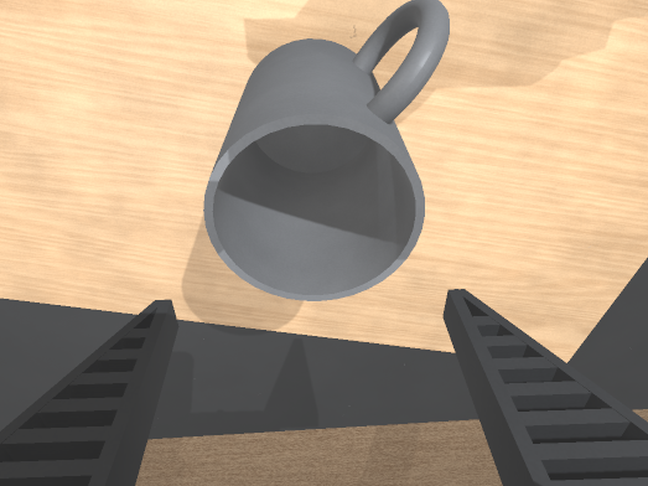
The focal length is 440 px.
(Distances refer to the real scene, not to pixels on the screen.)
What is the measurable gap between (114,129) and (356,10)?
0.451ft

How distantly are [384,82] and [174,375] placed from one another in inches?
10.77

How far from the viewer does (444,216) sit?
10.56 inches

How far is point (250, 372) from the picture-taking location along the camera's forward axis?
1.161 feet

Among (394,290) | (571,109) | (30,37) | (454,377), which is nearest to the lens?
(30,37)

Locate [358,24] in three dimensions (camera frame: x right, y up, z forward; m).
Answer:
(0.016, 0.102, 0.203)

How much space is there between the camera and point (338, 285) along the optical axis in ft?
0.548

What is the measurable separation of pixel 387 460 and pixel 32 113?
2.171 m

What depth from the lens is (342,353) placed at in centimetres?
34.3

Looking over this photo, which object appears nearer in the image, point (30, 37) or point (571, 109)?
point (30, 37)

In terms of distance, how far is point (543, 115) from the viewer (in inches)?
9.17

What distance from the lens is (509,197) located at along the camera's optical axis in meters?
0.262

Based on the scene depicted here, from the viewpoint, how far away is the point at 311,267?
0.583ft

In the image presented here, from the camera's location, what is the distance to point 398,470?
212.3 cm

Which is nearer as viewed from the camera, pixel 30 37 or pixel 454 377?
pixel 30 37

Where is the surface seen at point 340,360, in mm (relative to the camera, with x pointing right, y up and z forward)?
(12, -90, 347)

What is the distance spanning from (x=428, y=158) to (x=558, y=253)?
0.113 metres

